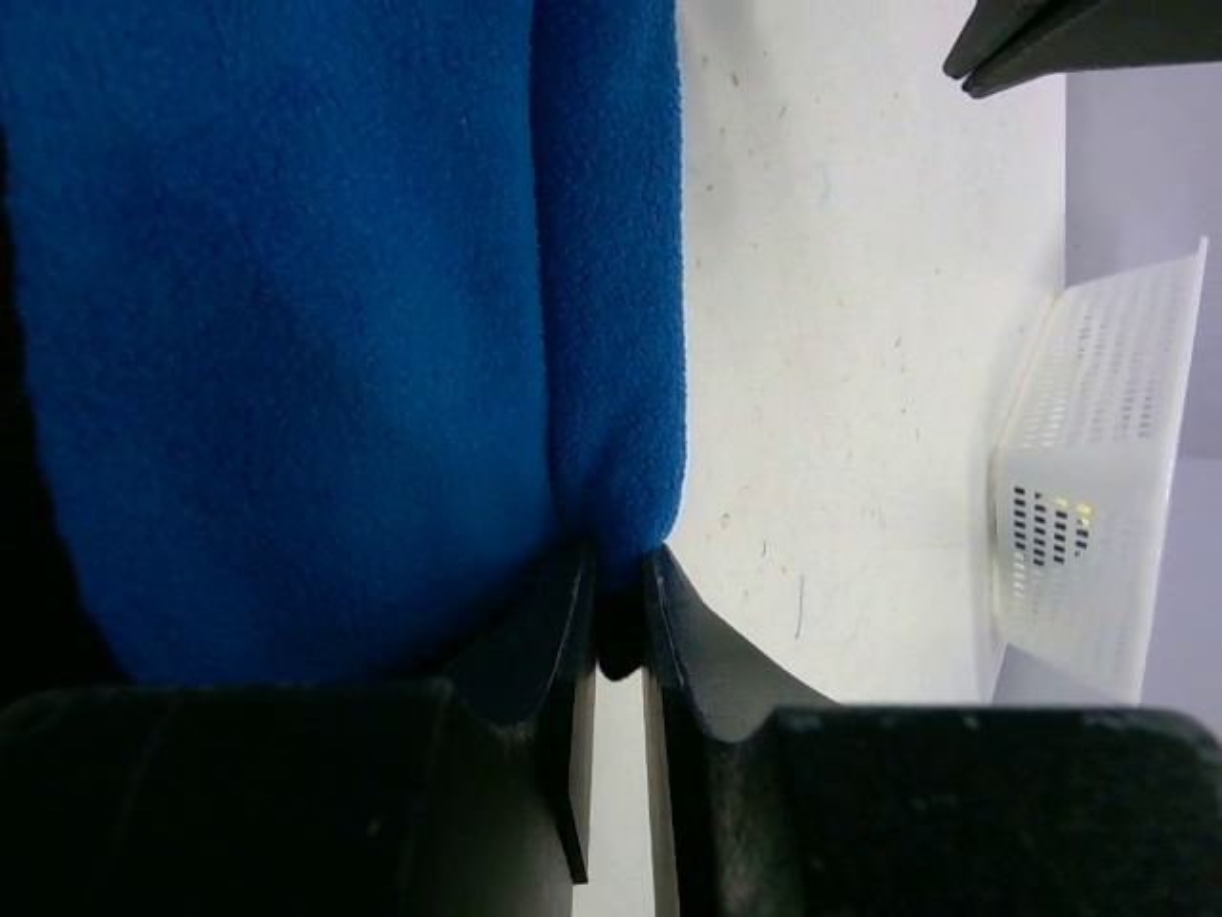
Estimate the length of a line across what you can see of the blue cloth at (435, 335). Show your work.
True size: about 10.0 cm
Opposite edges: (25, 342), (680, 331)
Size in the image = sqrt((680 - 25)^2 + (342 - 331)^2) = 655 px
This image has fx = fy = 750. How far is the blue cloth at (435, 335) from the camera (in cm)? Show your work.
Distance = focal length * true size / size in the image = 750 * 10.0 / 655 = 11.5 cm
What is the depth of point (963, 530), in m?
0.486
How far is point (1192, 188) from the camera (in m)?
0.609
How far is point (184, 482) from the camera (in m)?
0.094
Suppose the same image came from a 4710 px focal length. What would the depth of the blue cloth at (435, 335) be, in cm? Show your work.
Distance = focal length * true size / size in the image = 4710 * 10.0 / 655 = 71.9 cm
